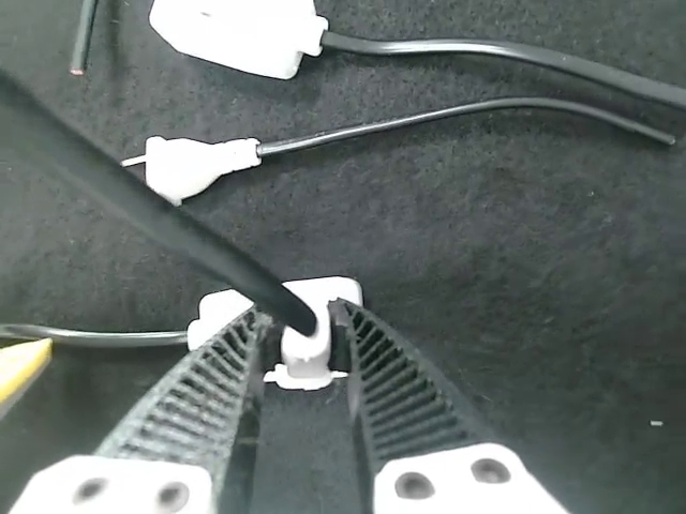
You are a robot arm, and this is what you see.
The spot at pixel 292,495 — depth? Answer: That's 157 millimetres.
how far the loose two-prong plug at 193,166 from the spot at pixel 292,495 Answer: It's about 114 millimetres.
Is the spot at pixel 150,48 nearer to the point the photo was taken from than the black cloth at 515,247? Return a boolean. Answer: false
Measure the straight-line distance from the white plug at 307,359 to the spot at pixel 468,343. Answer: About 55 millimetres apart.
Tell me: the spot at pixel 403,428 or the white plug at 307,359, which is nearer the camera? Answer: Should be the spot at pixel 403,428.
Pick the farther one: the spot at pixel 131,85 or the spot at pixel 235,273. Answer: My answer is the spot at pixel 131,85.
